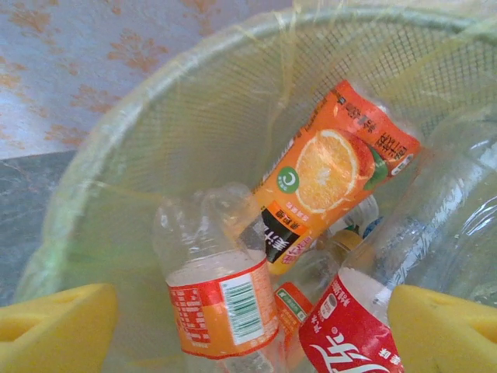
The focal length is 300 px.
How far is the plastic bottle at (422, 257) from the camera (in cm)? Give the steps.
Physical span ~ 6.3 cm
Endpoints: (379, 227), (473, 292)
Apparent span = sqrt((473 - 379)**2 + (292 - 227)**2) = 114 px
Distance = focal length * physical span / apparent span = 300 * 6.3 / 114 = 16.6 cm
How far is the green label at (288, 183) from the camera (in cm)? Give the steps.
Physical span ~ 1.6 cm
Endpoints: (288, 166), (288, 193)
Apparent span = 193 - 166 = 27 px
Distance = focal length * physical span / apparent span = 300 * 1.6 / 27 = 17.8 cm
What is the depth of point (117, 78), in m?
0.33
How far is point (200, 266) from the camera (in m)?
0.16
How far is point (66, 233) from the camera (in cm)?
11.0
